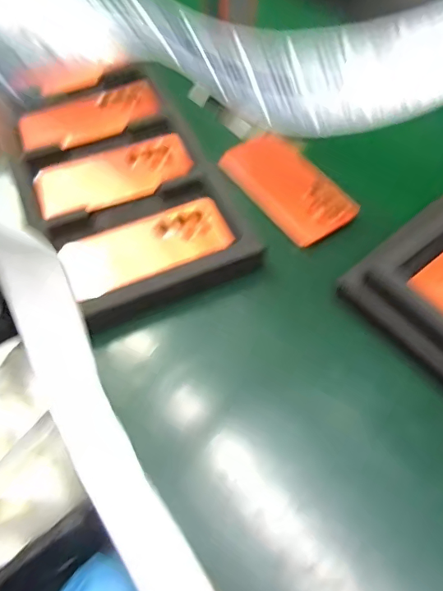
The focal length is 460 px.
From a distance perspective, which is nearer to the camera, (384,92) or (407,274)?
(384,92)

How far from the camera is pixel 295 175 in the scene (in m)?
0.551

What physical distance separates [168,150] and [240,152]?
89 mm

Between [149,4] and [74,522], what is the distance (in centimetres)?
50.2

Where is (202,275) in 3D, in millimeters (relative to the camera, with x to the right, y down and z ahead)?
(-19, -20, 468)

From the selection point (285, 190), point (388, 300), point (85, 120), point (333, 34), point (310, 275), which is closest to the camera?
point (333, 34)

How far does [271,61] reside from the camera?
0.865 feet

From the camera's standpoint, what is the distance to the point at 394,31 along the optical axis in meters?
0.281

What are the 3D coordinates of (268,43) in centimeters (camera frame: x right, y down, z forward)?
(2.7, -14.3, 26.4)

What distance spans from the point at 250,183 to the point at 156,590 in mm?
419

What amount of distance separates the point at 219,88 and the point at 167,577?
1.073 feet

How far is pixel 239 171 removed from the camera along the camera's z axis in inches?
21.98

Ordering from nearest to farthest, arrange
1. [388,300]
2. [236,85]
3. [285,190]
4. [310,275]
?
[236,85]
[388,300]
[310,275]
[285,190]

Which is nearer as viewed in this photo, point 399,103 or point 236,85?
point 236,85

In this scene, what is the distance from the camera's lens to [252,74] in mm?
255

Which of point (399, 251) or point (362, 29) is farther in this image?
point (399, 251)

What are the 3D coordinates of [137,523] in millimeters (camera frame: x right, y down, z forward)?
(-62, 168, 339)

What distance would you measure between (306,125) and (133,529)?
0.301 meters

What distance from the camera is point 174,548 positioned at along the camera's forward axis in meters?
0.342

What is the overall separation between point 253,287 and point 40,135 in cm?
33.2

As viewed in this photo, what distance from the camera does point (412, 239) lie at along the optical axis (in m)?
0.442

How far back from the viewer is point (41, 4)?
0.576 feet

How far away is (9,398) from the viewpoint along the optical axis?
62.7 cm
